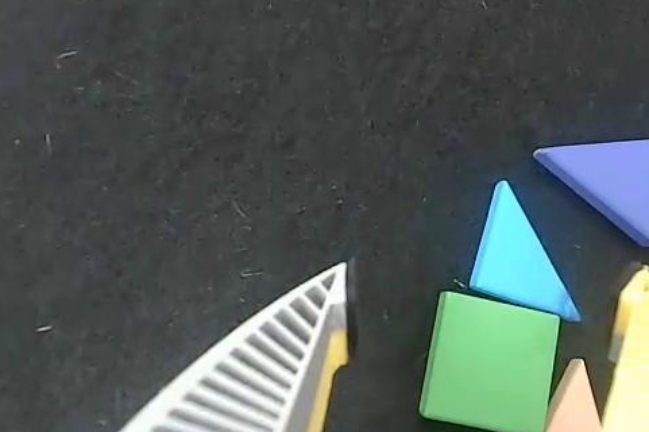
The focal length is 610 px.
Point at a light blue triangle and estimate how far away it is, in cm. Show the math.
Position in the image: (516, 255)
Endpoints: (469, 288), (545, 247)
Span in the image = √((545 − 469)² + (288 − 247)²) = 86 px
Physical span ≈ 2.6 cm
Depth = focal length × physical span / span in the image = 610 × 2.6 / 86 = 18.4 cm
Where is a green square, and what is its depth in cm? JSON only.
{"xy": [490, 361], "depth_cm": 17.3}
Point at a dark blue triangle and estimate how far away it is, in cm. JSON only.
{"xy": [634, 181], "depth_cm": 19.5}
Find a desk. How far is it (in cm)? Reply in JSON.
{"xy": [174, 76], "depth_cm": 18.2}
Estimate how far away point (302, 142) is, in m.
0.185
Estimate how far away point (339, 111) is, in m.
0.190
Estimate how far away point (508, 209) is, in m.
0.185
